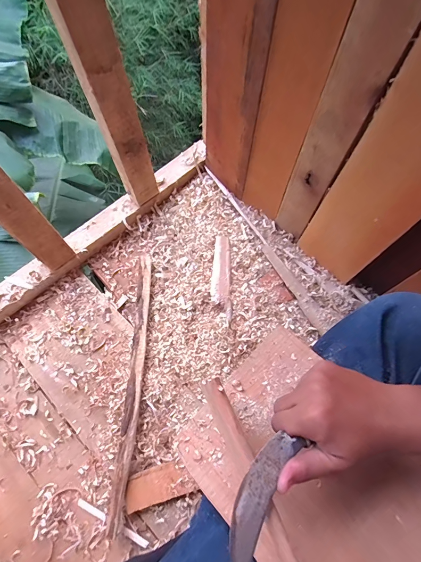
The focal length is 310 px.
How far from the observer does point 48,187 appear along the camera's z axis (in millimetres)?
1791

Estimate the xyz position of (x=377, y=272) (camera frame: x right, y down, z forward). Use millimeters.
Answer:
(341, -18, 641)

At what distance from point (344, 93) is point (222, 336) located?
1.273 feet

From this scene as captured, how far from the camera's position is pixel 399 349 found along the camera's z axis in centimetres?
35.4

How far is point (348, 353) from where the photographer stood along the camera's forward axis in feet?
1.25

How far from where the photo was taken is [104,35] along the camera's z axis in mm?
369

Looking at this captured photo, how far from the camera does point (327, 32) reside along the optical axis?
0.32 meters

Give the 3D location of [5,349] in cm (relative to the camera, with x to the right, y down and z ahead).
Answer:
(-35.9, 12.0, 54.3)

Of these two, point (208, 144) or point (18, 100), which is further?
point (18, 100)

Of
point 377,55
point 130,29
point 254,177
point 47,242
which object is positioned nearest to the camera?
point 377,55

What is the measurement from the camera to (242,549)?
195mm

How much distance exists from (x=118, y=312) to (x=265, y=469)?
411mm

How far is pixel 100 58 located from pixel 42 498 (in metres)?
0.61

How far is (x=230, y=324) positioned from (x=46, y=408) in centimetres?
34.0

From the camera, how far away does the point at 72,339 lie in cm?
55.3

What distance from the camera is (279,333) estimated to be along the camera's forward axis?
1.304 feet

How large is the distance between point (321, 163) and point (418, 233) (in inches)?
8.79

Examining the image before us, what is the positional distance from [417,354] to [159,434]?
38.1 cm

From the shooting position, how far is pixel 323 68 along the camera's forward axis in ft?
1.15

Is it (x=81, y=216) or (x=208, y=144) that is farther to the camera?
(x=81, y=216)

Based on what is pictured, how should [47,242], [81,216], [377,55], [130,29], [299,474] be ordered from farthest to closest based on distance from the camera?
[130,29] > [81,216] > [47,242] > [377,55] > [299,474]

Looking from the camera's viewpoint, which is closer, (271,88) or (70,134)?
(271,88)

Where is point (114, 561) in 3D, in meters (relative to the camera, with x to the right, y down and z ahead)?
(-0.138, 0.405, 0.445)
